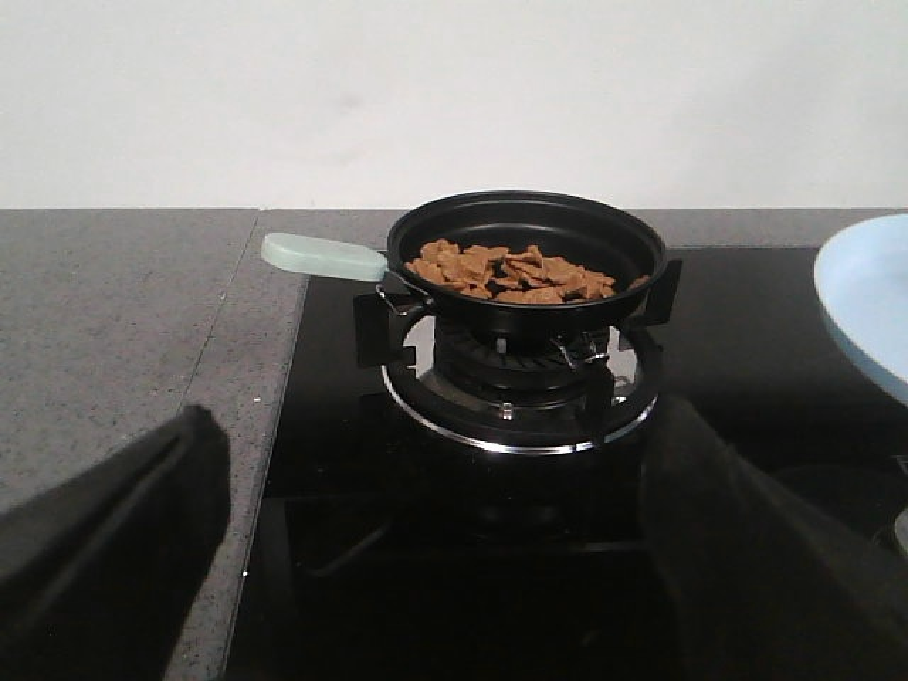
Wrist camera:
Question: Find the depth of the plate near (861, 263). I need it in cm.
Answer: 35.1

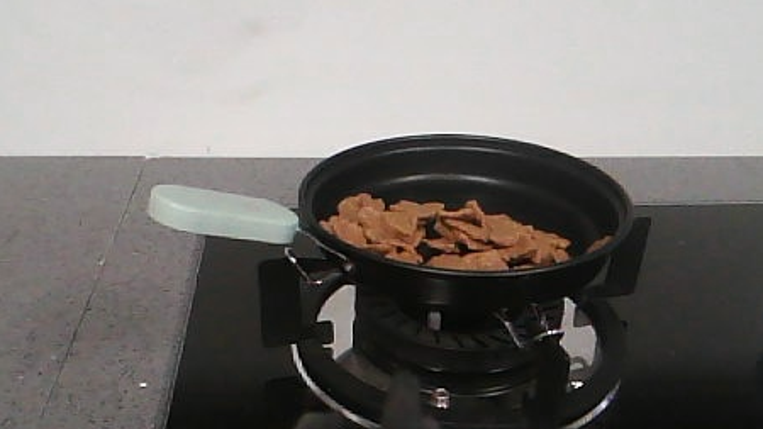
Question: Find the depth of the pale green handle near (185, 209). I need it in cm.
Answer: 32.7

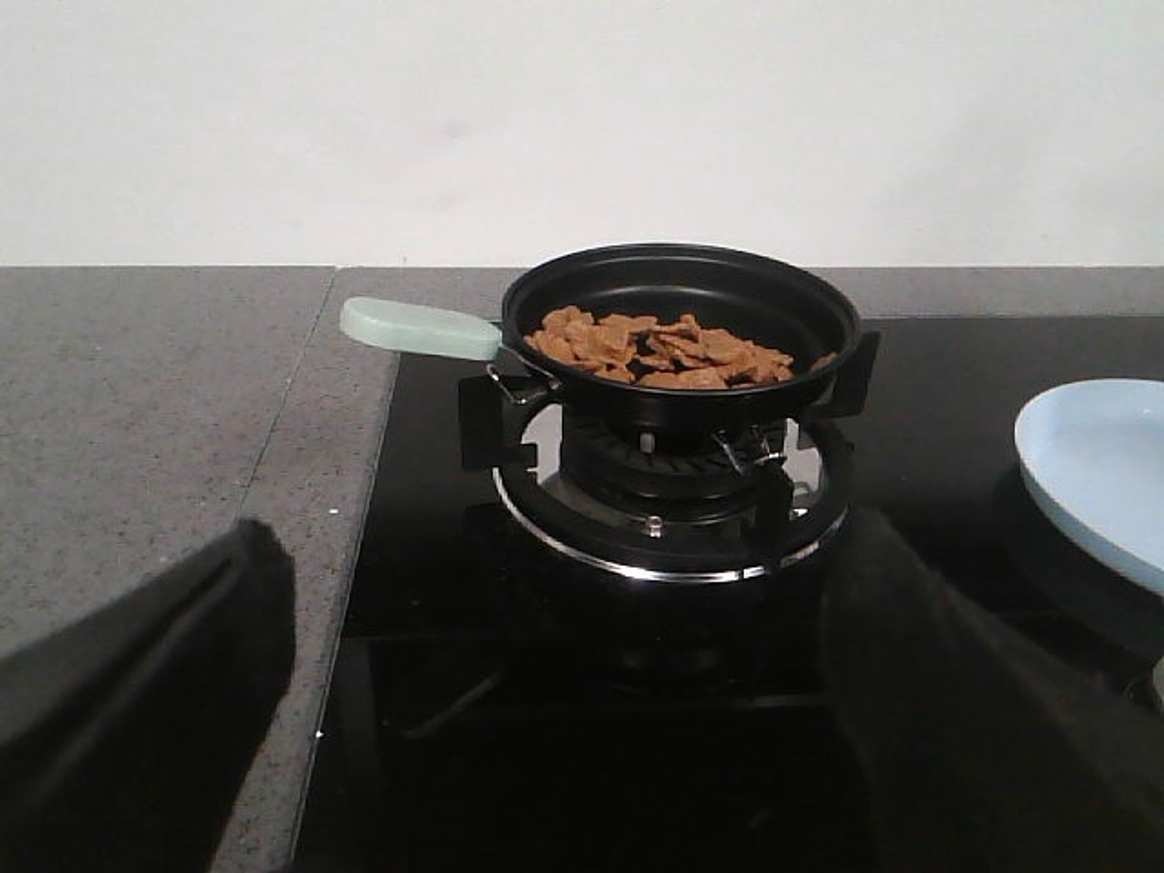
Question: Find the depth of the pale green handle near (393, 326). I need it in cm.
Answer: 32.8

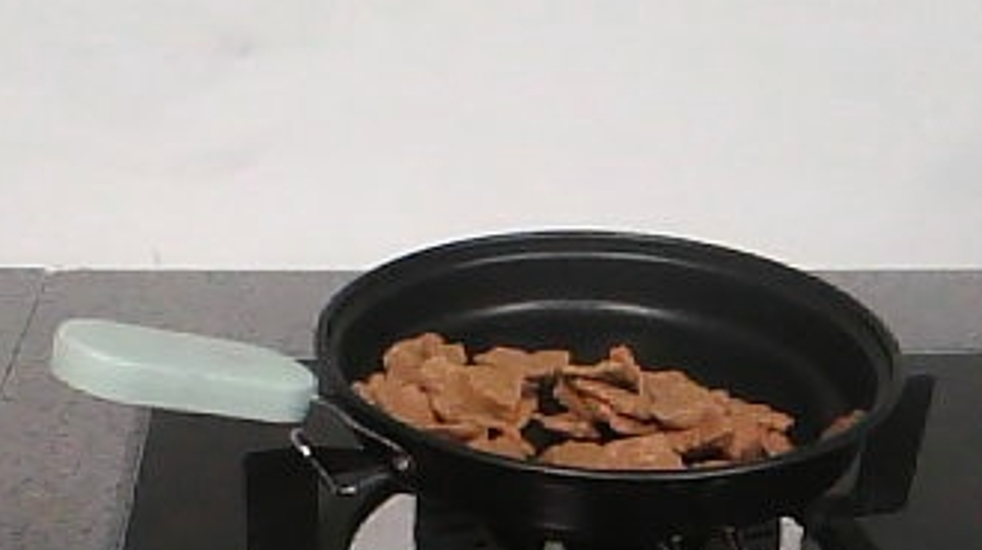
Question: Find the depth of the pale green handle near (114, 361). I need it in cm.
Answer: 32.7

